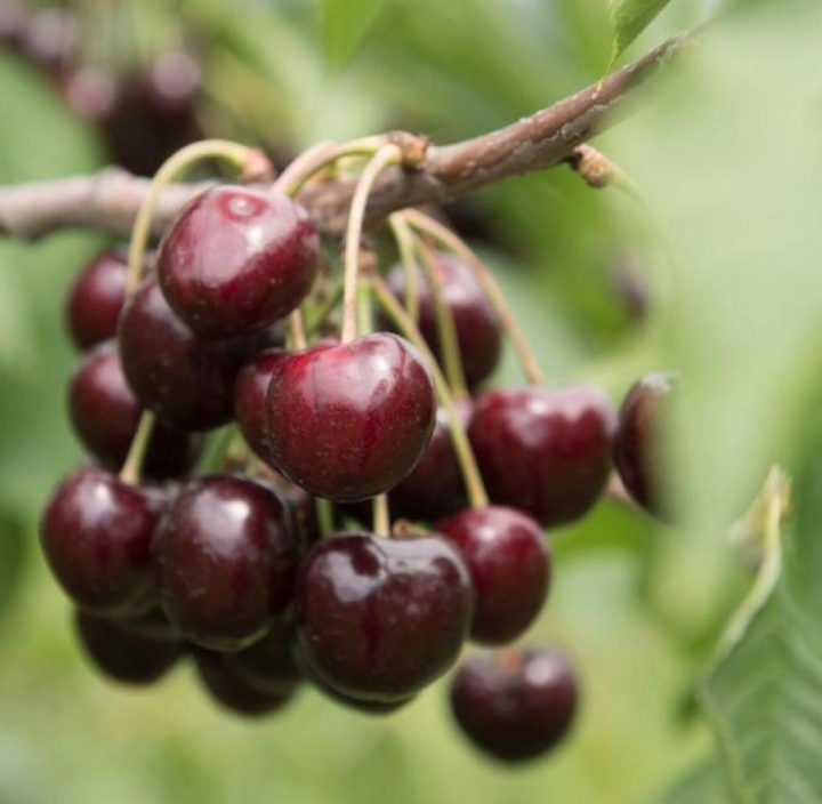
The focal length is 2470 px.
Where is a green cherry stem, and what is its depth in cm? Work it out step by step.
Location: (441, 390)
Opposite edges: (375, 275), (486, 504)
Span in pixels = √((486 − 375)² + (504 − 275)²) = 254 px
Real span ≈ 4.0 cm
Depth = focal length × real span ÷ span in pixels = 2470 × 4.0 ÷ 254 = 38.9 cm
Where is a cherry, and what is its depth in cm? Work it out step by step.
Location: (381, 614)
Opposite edges: (299, 637), (470, 589)
Span in pixels = √((470 − 299)² + (637 − 589)²) = 178 px
Real span ≈ 2.6 cm
Depth = focal length × real span ÷ span in pixels = 2470 × 2.6 ÷ 178 = 36.1 cm
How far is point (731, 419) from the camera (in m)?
0.241
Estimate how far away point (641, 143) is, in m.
0.256
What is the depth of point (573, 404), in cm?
39.5
